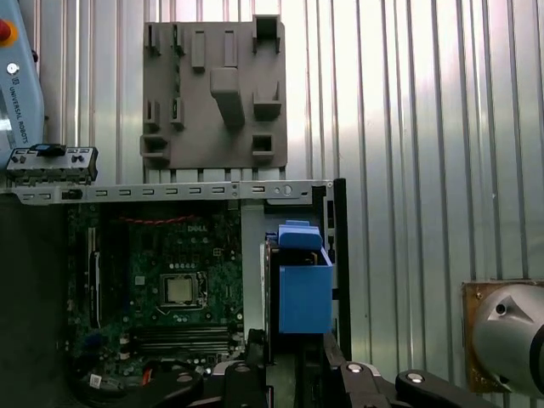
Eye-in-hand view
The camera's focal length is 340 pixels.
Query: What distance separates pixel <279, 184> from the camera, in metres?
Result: ~0.318 m
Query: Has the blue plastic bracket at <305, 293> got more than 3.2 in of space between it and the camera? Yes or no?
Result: yes
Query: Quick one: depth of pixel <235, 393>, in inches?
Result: ~3.7 in
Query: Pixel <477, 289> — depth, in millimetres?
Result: ~479 mm
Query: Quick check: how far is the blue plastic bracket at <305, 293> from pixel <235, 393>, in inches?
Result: ~1.6 in
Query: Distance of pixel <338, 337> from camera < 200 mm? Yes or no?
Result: no
